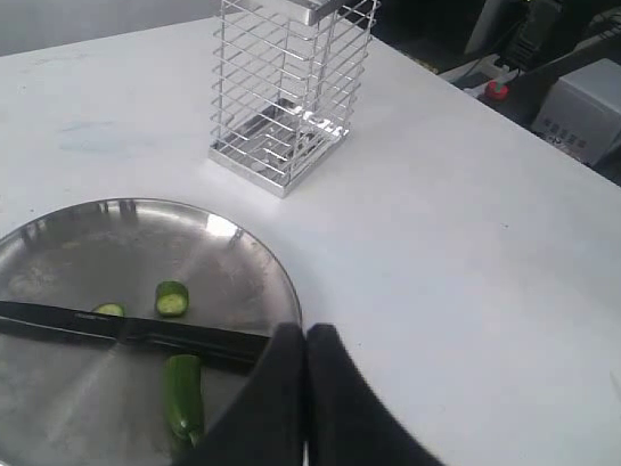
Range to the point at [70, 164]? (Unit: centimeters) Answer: ~57 cm
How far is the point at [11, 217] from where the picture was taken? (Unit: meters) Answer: ~0.50 m
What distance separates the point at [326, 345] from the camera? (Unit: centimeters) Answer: ~10 cm
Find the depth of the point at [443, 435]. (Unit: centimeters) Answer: ~42 cm
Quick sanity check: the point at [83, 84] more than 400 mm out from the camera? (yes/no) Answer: yes
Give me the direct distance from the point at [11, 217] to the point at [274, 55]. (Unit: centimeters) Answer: ~47 cm
